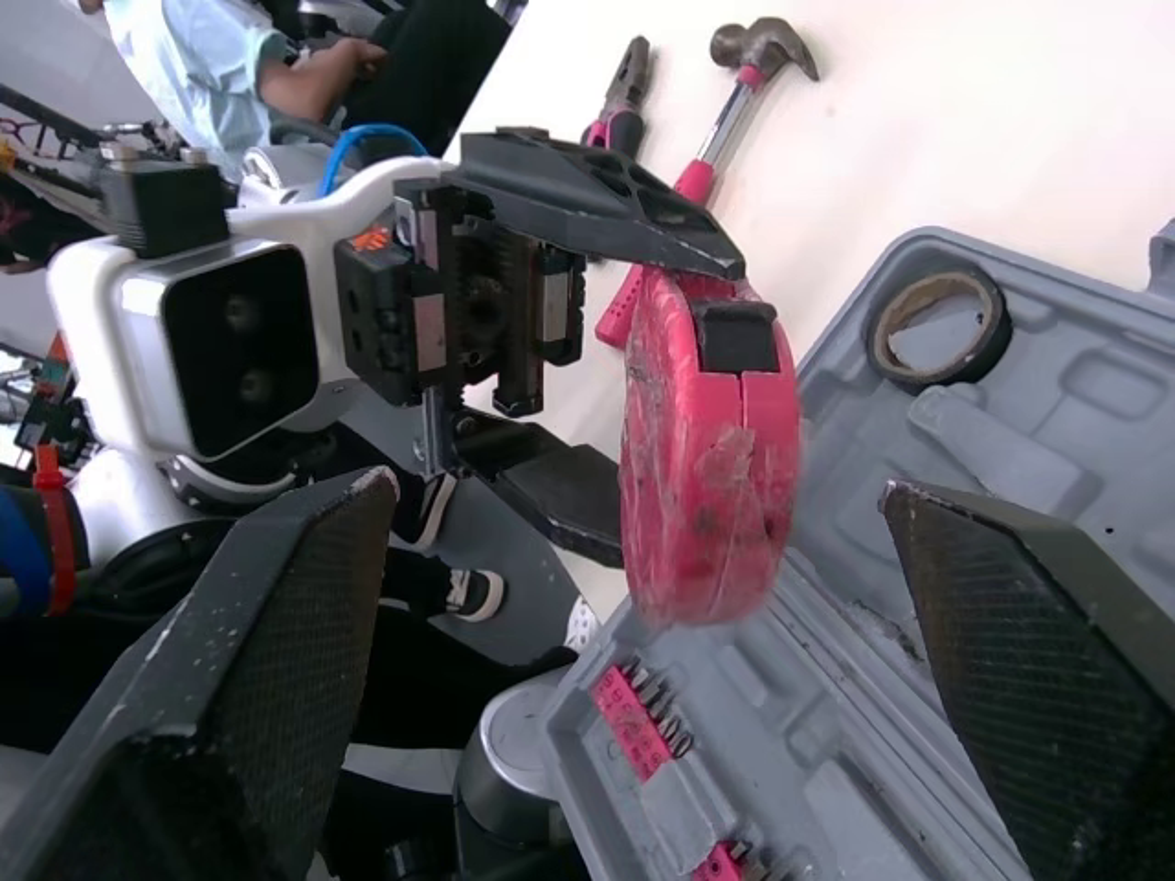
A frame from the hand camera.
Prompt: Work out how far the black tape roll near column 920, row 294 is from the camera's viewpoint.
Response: Approx. 9.4 inches

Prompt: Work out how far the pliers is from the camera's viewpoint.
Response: Approx. 16.5 inches

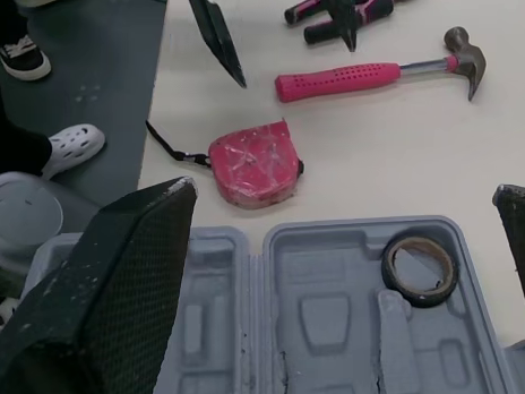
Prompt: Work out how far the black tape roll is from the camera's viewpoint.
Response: Approx. 10.5 inches

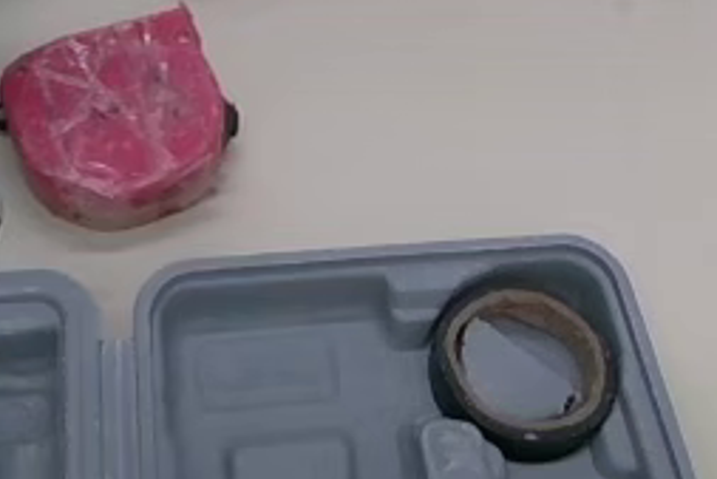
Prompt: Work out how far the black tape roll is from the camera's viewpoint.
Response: Approx. 9.8 inches

